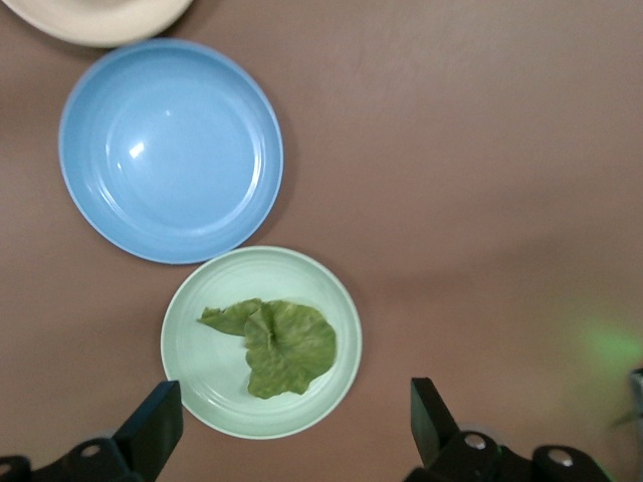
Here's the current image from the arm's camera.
Input: distance camera pixel (608,405)
a: 42 centimeters
b: 21 centimeters
Output: a
Input: Give me the range from the camera to pixel (527,334).
a: 23 centimeters
b: 41 centimeters
Output: b
Input: depth from camera for pixel (510,346)
a: 41 centimeters
b: 28 centimeters
c: 19 centimeters
d: 60 centimeters
Output: a
